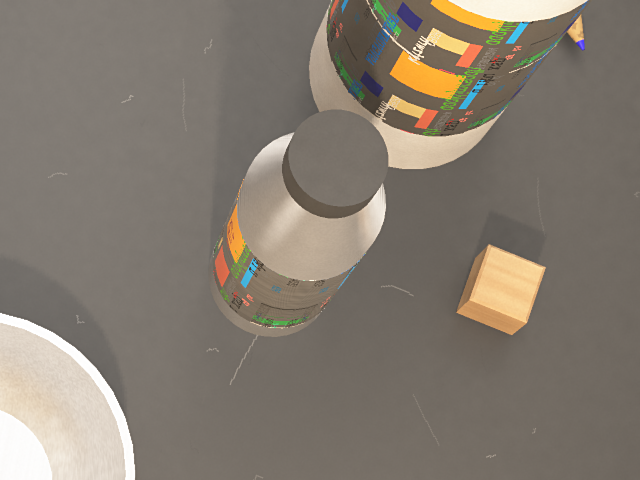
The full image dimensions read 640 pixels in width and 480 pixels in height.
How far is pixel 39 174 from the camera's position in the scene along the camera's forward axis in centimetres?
67.4

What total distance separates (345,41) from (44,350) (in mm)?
148

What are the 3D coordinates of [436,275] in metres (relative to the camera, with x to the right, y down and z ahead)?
(0.044, 0.013, 0.689)

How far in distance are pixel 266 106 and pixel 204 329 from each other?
9.0 centimetres

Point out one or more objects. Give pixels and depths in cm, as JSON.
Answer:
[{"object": "bottle", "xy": [300, 223], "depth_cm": 55.9}]

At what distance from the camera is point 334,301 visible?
68.0 cm

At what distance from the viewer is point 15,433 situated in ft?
2.112

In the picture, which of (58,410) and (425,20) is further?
(58,410)

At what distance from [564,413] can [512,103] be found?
12.2cm

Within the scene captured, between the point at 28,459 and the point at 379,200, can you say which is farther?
the point at 28,459

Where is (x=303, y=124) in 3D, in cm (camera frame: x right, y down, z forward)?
(-0.5, -3.4, 54.3)

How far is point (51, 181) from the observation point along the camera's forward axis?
2.211ft

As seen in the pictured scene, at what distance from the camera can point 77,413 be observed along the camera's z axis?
2.083 ft

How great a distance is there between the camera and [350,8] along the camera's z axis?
2.041ft

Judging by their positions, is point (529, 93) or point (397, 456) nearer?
point (397, 456)

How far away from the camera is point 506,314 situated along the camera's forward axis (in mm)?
667

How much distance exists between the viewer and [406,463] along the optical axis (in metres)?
0.668

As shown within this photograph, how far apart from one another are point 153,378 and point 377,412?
8.3 cm
